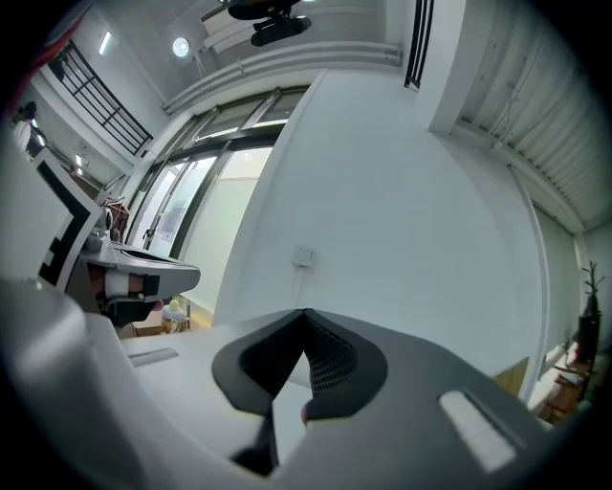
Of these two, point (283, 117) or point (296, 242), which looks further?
point (283, 117)

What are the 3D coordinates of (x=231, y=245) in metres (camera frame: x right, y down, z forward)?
(-0.568, 0.039, 1.017)

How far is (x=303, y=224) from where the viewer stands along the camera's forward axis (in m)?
0.65

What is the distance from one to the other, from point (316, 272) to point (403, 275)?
0.35 m

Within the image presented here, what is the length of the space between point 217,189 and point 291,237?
3.741 feet

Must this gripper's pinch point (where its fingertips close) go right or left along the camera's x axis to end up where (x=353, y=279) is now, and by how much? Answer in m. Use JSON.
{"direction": "right", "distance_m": 0.190}

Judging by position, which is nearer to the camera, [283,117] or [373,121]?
[373,121]

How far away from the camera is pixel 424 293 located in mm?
467

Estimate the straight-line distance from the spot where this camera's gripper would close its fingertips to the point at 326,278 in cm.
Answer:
47.6

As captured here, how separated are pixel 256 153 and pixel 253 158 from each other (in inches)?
2.86

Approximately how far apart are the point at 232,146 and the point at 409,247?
1904mm

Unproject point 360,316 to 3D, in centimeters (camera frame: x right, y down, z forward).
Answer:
(20.4, 28.8, 49.0)

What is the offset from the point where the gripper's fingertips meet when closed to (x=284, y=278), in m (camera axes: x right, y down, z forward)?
(-0.088, 0.106, 0.486)

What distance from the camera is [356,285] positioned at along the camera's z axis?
0.53 m

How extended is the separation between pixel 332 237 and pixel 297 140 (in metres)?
0.73

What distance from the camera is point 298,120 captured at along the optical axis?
3.090 feet

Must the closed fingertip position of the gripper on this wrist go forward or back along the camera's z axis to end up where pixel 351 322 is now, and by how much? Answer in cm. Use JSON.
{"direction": "back", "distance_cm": 2.2}

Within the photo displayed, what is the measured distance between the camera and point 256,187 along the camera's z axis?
2.483 ft

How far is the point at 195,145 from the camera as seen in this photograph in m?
1.49

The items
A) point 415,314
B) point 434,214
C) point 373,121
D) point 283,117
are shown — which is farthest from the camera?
point 283,117

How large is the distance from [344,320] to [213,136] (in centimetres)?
239.4

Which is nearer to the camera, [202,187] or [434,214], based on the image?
[434,214]

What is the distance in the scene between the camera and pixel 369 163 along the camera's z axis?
27.63 inches

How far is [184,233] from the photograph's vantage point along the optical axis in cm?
111.7

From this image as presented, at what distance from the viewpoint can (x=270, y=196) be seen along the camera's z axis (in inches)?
29.06

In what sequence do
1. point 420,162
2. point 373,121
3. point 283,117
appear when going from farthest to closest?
point 283,117 → point 373,121 → point 420,162

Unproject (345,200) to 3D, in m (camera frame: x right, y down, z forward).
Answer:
(0.183, -0.188, 0.654)
